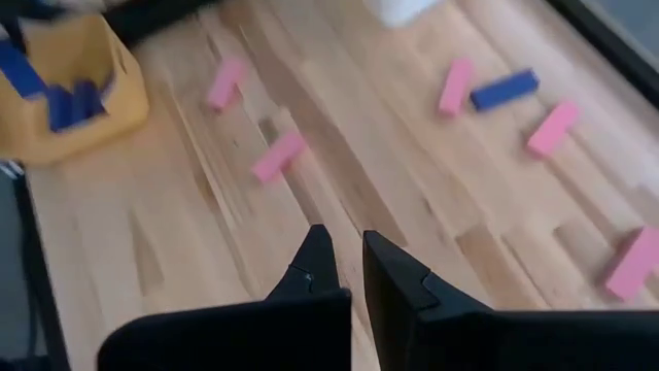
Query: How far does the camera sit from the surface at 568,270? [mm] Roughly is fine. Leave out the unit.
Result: 342
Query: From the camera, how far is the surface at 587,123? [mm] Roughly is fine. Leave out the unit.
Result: 383
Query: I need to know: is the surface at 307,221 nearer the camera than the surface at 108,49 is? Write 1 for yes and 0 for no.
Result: 1
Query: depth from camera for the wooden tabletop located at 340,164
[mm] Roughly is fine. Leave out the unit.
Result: 407
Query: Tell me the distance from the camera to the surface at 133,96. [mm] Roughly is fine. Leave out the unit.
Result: 425
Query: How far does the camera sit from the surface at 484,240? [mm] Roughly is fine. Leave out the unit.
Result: 361
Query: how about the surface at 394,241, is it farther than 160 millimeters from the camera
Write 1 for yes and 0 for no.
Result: 1
